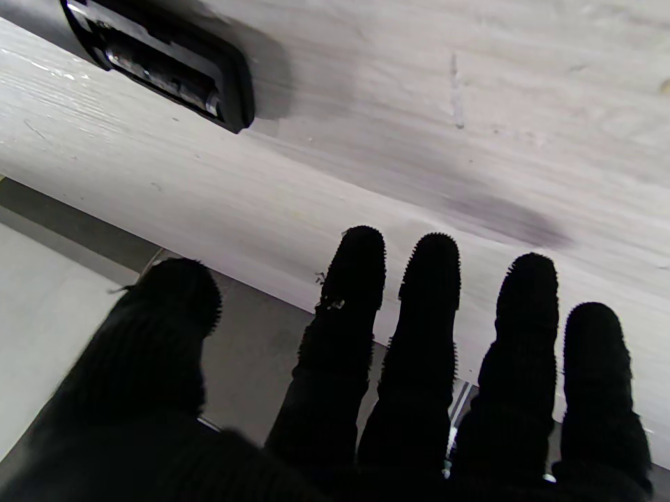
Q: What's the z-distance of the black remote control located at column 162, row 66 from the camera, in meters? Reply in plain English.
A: The black remote control located at column 162, row 66 lies at roughly 0.130 meters from the camera.
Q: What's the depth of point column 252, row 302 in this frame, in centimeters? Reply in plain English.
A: The range from the camera to point column 252, row 302 is 46.7 centimeters.
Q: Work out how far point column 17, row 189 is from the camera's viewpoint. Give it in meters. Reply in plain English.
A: The depth of point column 17, row 189 is 0.605 meters.
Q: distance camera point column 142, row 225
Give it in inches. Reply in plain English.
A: The distance from the camera to point column 142, row 225 is 16.6 inches.
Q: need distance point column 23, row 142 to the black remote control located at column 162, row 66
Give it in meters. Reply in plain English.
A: The direct distance between point column 23, row 142 and the black remote control located at column 162, row 66 works out to 0.307 meters.
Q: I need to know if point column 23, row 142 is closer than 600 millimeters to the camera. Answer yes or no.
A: Yes.
